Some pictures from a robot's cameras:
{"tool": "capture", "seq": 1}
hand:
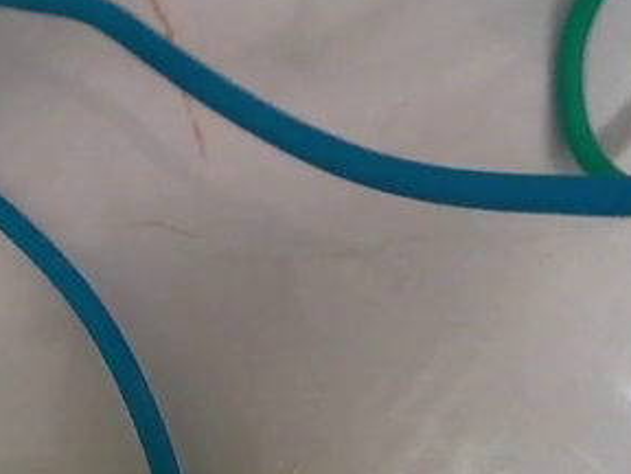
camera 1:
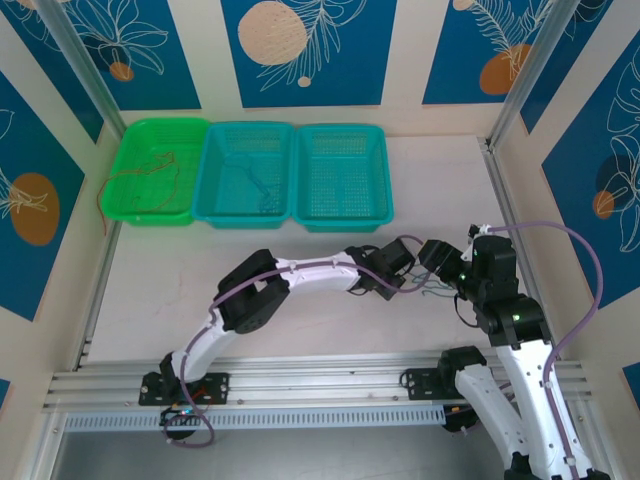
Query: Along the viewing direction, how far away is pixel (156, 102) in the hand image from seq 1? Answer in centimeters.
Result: 9.7 cm.
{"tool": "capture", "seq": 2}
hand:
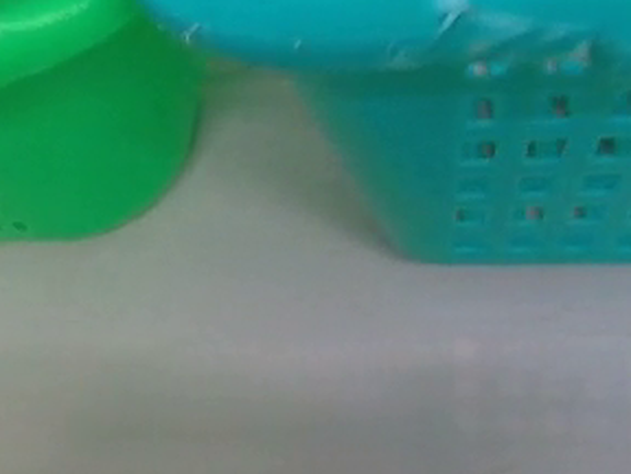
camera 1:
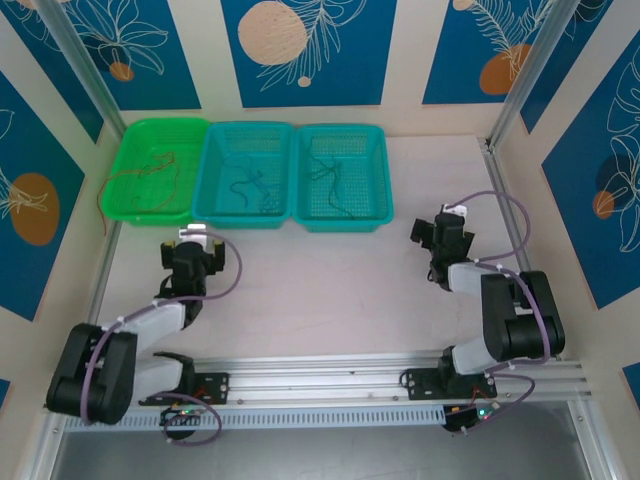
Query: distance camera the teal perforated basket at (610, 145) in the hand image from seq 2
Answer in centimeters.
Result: 14.8 cm.
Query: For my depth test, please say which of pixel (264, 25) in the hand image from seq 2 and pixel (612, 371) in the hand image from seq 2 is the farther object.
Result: Pixel (612, 371) in the hand image from seq 2.
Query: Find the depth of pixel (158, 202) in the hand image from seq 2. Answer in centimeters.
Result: 23.0 cm.
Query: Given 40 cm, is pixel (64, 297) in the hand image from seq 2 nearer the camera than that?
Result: Yes.
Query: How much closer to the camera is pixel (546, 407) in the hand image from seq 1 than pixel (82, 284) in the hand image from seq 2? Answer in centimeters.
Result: 11.7 cm.
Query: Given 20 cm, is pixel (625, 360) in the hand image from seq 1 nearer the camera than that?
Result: Yes.
